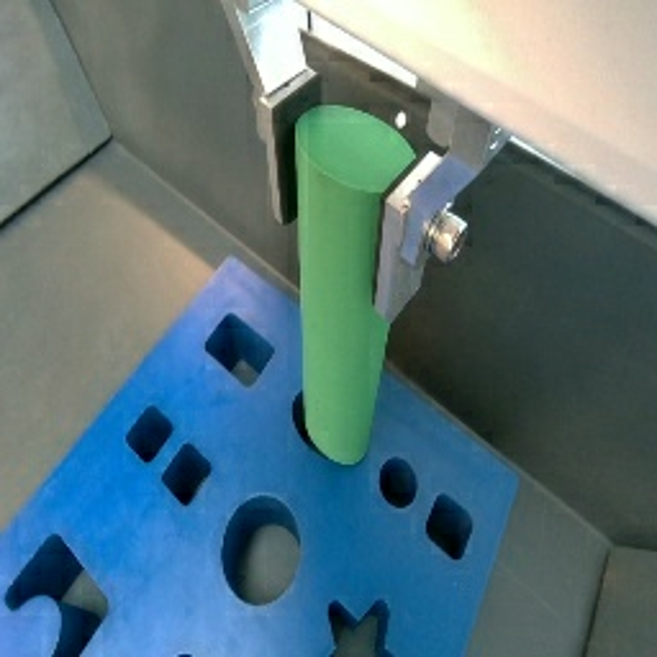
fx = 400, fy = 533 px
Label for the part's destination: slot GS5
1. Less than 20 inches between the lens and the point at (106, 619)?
Yes
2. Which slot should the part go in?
The part should go in slot GS5.
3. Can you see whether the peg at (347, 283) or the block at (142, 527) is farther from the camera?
The block
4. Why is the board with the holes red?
It's not red, it's blue.
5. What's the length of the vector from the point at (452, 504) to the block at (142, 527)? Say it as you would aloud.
Seven inches
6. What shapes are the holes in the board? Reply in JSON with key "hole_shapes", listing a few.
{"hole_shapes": ["round", "square", "star"]}
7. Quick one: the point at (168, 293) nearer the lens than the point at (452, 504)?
No
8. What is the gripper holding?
The gripper is holding a green cylinder.
